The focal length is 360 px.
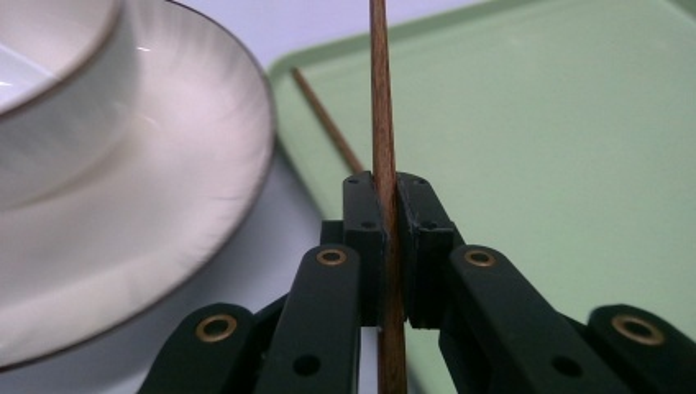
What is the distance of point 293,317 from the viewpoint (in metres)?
0.057

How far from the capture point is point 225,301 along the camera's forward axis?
14.8 cm

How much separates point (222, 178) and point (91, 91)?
0.064 meters

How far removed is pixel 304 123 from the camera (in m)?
0.193

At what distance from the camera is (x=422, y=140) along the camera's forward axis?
198mm

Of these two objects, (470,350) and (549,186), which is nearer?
(470,350)

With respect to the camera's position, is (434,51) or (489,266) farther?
(434,51)

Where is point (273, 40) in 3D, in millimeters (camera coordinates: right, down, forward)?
(-47, -98, 221)

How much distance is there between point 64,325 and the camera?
0.120 meters

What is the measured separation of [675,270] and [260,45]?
26.1cm

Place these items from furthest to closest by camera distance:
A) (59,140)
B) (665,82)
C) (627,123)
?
(665,82) → (627,123) → (59,140)

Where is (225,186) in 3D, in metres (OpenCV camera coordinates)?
(-0.055, -0.005, 0.160)

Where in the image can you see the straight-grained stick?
[383,123]

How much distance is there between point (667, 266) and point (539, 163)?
0.081 meters

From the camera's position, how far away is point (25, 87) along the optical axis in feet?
0.454

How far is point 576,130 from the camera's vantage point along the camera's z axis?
21.8 cm

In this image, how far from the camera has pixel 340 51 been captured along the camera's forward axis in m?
0.214

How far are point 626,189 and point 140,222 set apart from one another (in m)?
0.254
